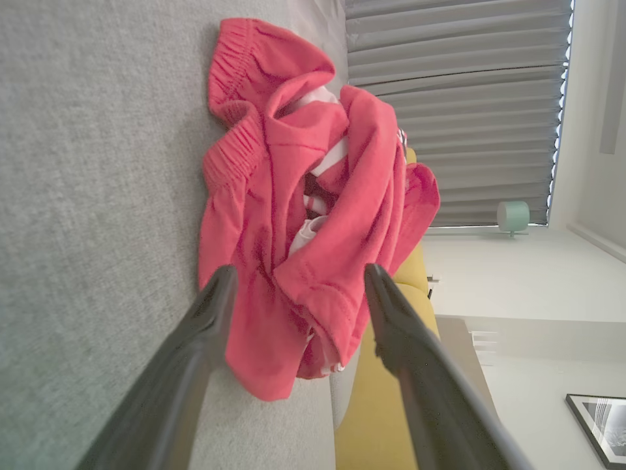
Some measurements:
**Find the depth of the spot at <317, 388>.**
Around 381 millimetres.

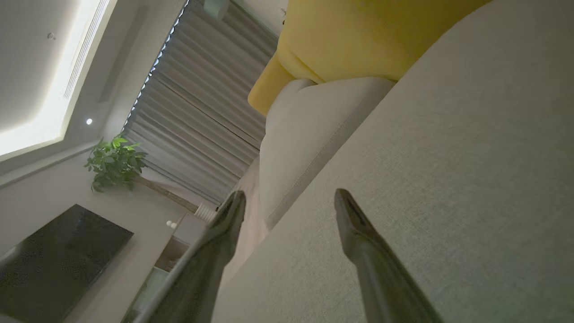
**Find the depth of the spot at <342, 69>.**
Around 884 millimetres.

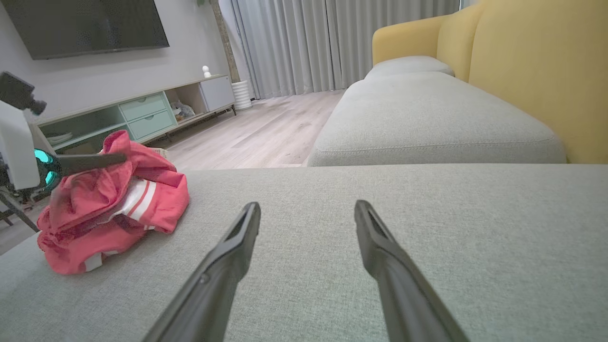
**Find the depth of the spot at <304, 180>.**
Around 360 millimetres.

